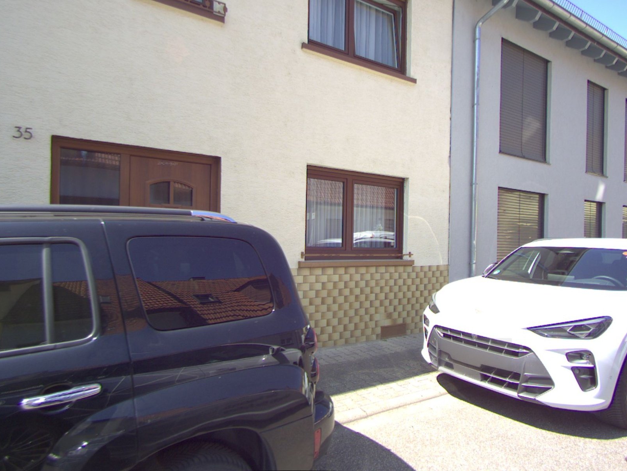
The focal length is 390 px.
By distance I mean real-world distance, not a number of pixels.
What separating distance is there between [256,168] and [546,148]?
287 inches

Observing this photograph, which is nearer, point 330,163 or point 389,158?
point 330,163

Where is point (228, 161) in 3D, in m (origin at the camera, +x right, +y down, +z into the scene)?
(-1.04, -0.87, 4.70)

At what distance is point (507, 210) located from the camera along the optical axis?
8.26 m

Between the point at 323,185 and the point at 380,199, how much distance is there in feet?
3.93

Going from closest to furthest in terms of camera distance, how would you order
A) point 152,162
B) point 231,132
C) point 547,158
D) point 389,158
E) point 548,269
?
point 152,162
point 231,132
point 548,269
point 389,158
point 547,158

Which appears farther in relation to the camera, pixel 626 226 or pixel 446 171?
pixel 626 226

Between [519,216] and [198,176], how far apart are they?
7.05m

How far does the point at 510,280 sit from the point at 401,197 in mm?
2511

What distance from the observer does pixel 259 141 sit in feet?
16.3

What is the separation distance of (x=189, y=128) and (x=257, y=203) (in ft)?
3.89

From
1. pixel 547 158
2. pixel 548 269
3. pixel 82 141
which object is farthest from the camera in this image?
pixel 547 158

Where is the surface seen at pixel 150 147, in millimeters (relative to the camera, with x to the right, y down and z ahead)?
(-1865, -966, 4339)

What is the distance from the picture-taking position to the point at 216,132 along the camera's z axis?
464 centimetres

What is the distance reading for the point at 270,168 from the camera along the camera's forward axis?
506cm

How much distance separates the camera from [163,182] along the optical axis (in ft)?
14.5

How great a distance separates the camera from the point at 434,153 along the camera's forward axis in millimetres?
6781

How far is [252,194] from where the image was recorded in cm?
492

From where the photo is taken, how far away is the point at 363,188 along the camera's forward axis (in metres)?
6.59

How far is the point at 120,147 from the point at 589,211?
11208 millimetres

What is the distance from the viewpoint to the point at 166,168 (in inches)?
176

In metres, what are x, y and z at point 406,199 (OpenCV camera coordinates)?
(1.53, -0.57, 6.43)
